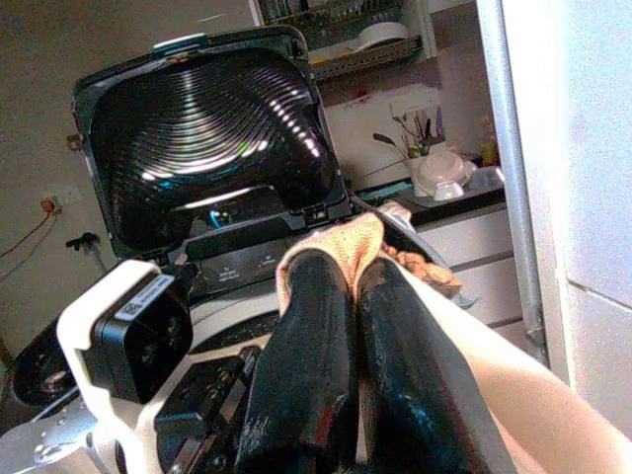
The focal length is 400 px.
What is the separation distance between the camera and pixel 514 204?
370mm

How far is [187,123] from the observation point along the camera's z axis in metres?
0.748

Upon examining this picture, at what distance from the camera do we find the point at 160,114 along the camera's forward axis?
2.472 feet

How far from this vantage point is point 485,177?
3.495 feet

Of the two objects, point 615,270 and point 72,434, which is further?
point 615,270

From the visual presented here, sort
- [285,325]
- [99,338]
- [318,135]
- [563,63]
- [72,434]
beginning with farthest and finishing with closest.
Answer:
[318,135] > [563,63] > [72,434] > [99,338] > [285,325]

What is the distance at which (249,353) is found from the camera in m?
0.187

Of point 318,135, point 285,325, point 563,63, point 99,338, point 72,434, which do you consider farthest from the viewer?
point 318,135

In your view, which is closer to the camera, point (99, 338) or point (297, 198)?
point (99, 338)

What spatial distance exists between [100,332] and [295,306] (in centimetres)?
9.4

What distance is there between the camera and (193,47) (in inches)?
28.68

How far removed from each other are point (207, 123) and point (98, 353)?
26.33 inches

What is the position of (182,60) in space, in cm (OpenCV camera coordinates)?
(-24.0, -31.2, 73.2)

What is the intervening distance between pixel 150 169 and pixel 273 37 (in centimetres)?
34.1

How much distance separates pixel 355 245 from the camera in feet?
0.319

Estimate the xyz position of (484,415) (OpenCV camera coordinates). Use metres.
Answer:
(0.026, 0.028, 0.061)

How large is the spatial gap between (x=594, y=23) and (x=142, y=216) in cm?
75.4

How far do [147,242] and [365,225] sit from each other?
2.614 feet

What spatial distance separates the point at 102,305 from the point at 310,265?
9.4 cm

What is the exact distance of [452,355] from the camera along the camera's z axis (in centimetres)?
6.7

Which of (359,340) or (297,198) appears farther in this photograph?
(297,198)

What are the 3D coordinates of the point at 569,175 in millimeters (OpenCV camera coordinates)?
(203, -44, 312)

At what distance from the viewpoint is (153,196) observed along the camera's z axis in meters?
0.775
